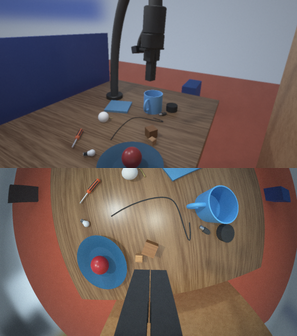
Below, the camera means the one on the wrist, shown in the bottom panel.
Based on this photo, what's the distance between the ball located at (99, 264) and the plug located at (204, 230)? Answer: 301 millimeters
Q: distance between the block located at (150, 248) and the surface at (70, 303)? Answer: 2588 millimeters
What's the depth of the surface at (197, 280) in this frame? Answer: 320 millimeters
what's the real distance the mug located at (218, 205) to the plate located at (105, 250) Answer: 366 millimeters
